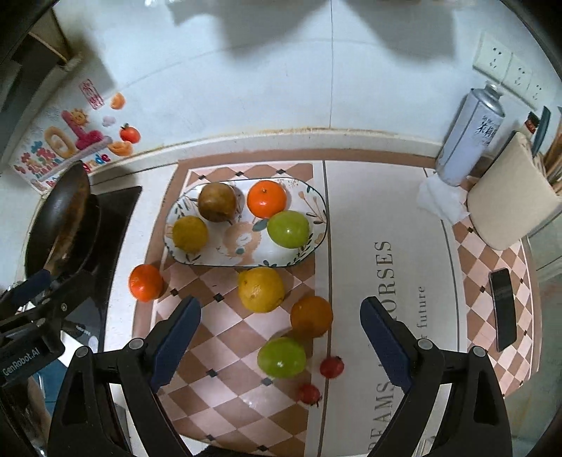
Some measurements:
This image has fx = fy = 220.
The straight-line distance between the yellow lemon at (260, 286) and the patterned plate at (241, 242) is 10.7 centimetres.
From where the picture was taken, the yellow lemon at (260, 286) is about 25.9 centimetres away.
Measured across, the yellow lemon at (260, 286) comes to 5.6 centimetres.
